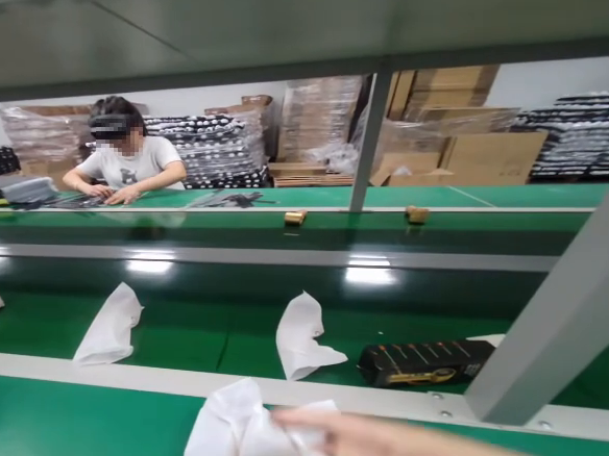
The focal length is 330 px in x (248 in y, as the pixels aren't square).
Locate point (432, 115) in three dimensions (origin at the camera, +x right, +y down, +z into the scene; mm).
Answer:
(1248, -1530, 4196)

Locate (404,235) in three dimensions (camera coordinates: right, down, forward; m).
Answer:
(0.269, 0.035, 1.048)

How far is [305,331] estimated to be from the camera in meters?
0.427

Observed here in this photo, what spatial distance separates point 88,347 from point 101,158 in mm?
1294

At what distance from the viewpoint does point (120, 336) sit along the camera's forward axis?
36.7 cm

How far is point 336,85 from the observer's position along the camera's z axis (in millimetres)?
5171

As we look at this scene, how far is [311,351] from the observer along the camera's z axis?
0.389m

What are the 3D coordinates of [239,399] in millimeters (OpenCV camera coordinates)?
(-56, 211, 277)

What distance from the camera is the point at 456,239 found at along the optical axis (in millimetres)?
1020

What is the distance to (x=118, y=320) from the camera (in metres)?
0.391

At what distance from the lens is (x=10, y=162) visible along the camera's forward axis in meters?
4.354

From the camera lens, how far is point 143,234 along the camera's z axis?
61.66 inches

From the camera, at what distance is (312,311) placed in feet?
1.508
